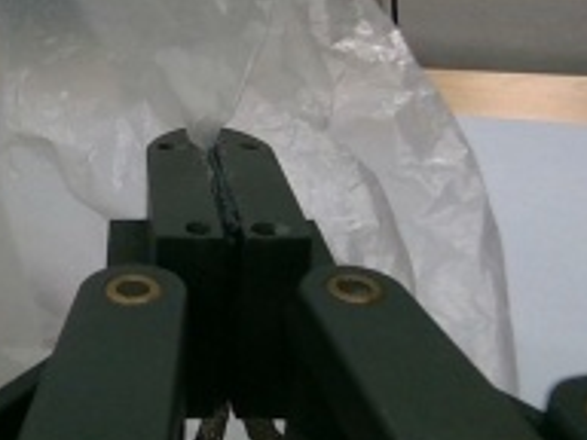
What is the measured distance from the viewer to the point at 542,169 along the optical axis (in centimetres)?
36.7

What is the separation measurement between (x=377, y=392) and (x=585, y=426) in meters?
0.017

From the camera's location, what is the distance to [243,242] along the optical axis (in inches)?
3.23

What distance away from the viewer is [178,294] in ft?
0.234

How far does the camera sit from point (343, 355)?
2.56 inches

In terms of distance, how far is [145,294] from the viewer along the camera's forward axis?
7.1 centimetres

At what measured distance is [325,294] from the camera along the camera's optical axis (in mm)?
74

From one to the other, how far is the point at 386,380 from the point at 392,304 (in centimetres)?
1.3

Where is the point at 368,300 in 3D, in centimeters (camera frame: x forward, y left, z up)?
(7.4, -0.8, -0.8)

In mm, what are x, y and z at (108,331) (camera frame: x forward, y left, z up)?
(64, 18, -11)

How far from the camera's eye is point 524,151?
0.380 m

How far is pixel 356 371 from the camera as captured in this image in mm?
63

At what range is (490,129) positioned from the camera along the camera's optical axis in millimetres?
398

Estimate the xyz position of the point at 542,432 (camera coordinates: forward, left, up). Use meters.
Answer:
(0.065, -0.021, -0.018)
